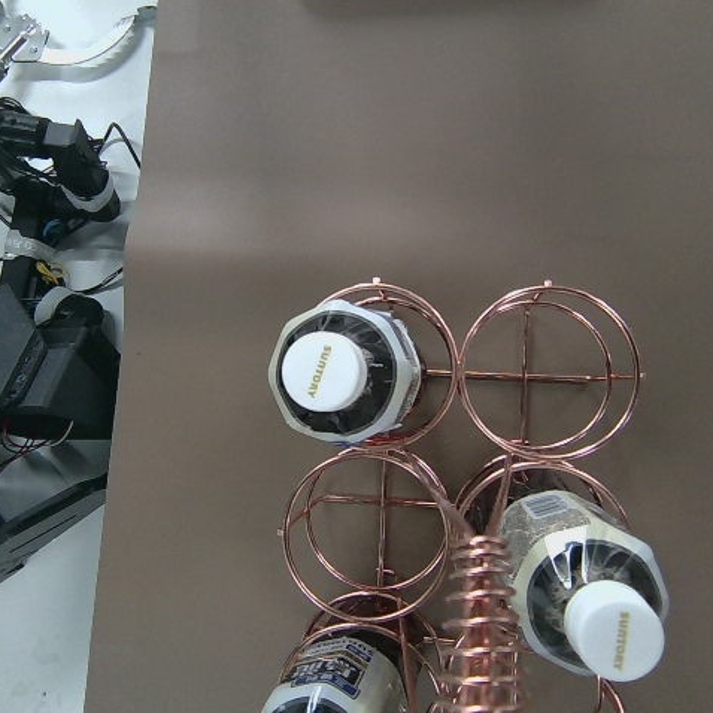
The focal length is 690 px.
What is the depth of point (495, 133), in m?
0.465
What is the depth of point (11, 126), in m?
0.506
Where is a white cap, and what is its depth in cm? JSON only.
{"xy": [615, 631], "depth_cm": 23.3}
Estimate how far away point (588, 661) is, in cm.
23.5
